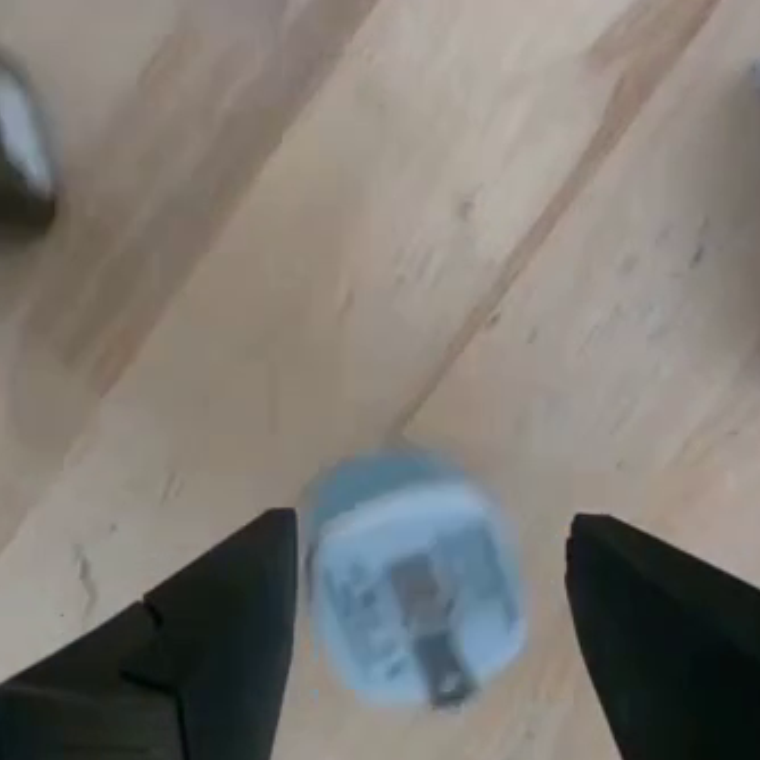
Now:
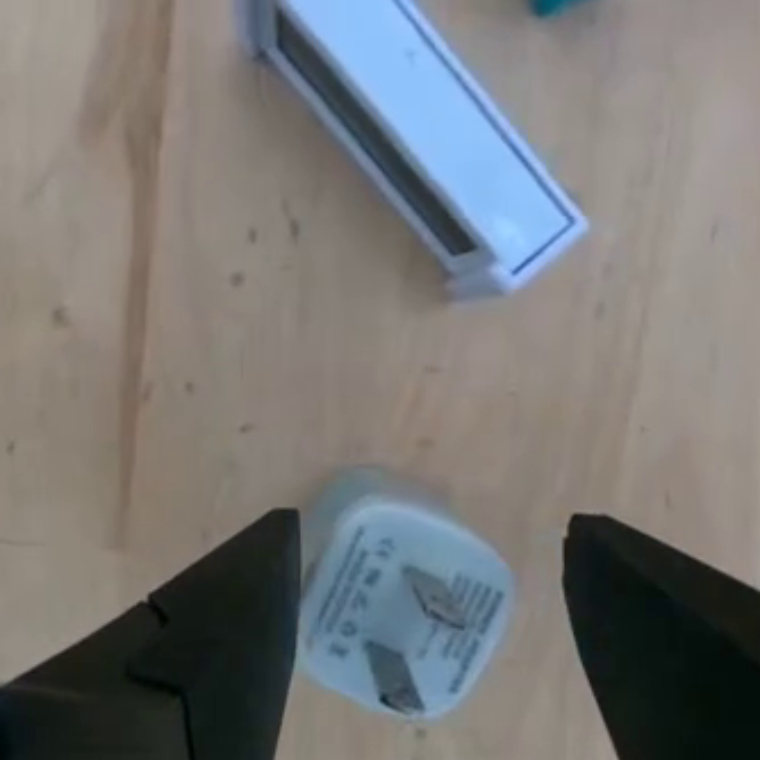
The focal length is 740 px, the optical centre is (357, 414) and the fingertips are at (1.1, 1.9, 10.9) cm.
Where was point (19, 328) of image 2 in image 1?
[423, 203]
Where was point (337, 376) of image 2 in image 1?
[656, 397]
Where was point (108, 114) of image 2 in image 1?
[616, 54]
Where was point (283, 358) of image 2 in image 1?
[623, 355]
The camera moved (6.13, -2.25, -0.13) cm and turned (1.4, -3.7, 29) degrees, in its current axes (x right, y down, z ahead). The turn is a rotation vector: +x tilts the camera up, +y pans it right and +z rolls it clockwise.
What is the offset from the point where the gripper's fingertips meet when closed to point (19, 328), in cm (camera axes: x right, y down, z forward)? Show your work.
Same point in image 1: (423, 203)
Lens distortion: small
Corrected for the turn = (423, 203) rotated by (-1.4, 3.7, -29) degrees = (363, 204)
Disparity in x = 363 - 19 = 344 px
Pixels from centre = 363 - 357 = 6 px
Depth = (focal length * move right - pixels from centre * move ahead) / disparity = (740 * 6.13 - 6 * (-0.13)) / 344 = (4536.2 - (-0.78)) / 344 = 4536.98 / 344 = 13.2 cm
Right of the camera = (x - centre x) * depth / focal length = (19 - 357) * 13.2 / 740 = -6.0 cm
Down from the camera = (y - centre y) * depth / focal length = (328 - 414) * 13.2 / 740 = -1.5 cm
Offset = (right, down, depth) - fingertips = (-6.0, -1.5, 13.2) - (1.1, 1.9, 10.9) = (-7.1, -3.4, 2.3) cm
Between the fingers? no
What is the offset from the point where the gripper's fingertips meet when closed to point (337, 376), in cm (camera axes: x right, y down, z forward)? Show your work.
Same point in image 1: (656, 397)
Lens distortion: small
Corrected for the turn = (656, 397) rotated by (-1.4, 3.7, -29) degrees = (667, 256)
Disparity in x = 667 - 337 = 330 px
Pixels from centre = 667 - 357 = 310 px
Depth = (focal length * move right - pixels from centre * move ahead) / disparity = (740 * 6.13 - 310 * (-0.13)) / 330 = (4536.2 - (-40.3)) / 330 = 4576.5 / 330 = 13.9 cm
Right of the camera = (x - centre x) * depth / focal length = (337 - 357) * 13.9 / 740 = -0.4 cm
Down from the camera = (y - centre y) * depth / focal length = (376 - 414) * 13.9 / 740 = -0.7 cm
Offset = (right, down, depth) - fingertips = (-0.4, -0.7, 13.9) - (1.1, 1.9, 10.9) = (-1.5, -2.6, 3.0) cm
Between the fingers? no
